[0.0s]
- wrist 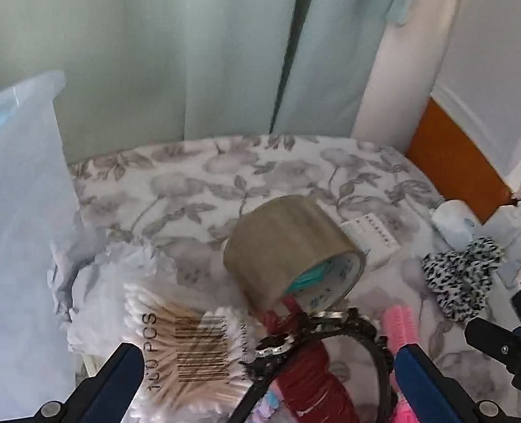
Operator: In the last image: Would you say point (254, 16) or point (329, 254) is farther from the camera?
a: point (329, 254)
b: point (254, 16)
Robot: b
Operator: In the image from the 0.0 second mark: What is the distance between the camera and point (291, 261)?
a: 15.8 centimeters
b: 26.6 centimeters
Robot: a
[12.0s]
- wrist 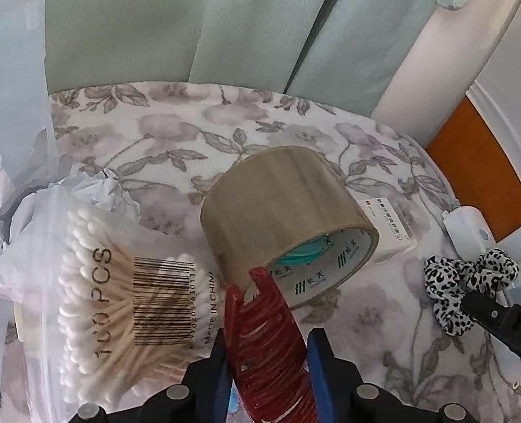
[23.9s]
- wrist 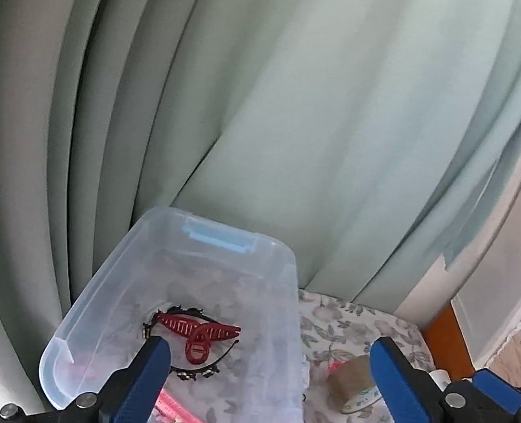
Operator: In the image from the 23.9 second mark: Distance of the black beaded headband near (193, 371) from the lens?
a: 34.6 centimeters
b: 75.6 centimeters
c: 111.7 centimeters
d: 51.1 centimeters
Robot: a
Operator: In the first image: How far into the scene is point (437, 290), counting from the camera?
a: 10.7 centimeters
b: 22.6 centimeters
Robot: b
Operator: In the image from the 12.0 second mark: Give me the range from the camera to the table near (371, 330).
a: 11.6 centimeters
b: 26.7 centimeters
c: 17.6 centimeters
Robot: c
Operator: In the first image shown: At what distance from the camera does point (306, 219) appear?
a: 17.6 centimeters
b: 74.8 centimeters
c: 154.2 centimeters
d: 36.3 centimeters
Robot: a
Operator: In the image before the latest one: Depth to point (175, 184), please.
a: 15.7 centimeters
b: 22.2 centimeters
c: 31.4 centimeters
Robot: b
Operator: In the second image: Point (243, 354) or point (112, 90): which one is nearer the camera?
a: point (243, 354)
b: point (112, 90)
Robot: a
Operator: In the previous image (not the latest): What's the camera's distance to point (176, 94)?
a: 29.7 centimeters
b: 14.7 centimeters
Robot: a
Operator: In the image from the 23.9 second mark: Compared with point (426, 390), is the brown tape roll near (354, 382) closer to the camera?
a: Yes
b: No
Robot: b
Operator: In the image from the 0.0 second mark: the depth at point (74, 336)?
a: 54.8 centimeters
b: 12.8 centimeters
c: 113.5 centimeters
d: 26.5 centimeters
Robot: b
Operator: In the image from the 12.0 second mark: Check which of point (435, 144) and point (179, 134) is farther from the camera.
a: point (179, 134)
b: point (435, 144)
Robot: b
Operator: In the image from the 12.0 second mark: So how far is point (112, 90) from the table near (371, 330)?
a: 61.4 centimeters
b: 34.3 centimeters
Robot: b
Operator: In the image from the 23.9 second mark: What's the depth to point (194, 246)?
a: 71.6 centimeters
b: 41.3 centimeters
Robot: b
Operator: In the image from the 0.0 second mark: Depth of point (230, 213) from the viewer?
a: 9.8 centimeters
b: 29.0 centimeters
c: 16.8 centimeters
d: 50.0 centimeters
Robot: b
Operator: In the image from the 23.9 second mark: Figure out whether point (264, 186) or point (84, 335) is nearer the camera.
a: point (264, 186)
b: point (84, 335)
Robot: b
